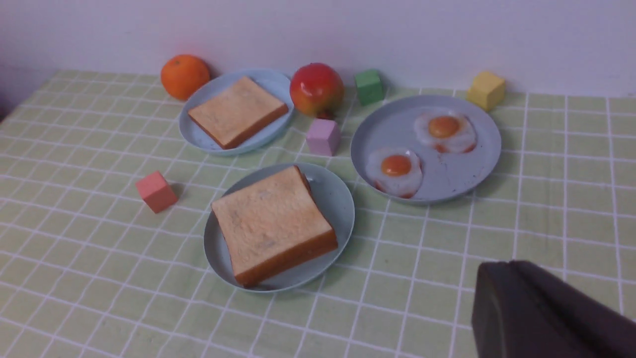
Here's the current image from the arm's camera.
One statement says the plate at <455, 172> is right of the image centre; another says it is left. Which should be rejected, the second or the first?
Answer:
the second
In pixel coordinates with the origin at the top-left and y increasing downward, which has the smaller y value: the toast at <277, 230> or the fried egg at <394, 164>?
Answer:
the fried egg
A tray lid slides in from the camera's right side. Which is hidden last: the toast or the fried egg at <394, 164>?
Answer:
the toast
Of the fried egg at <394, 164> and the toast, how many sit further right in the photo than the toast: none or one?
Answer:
one
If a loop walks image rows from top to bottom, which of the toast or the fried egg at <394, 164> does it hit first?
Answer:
the fried egg
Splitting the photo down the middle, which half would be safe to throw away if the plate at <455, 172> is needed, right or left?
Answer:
left
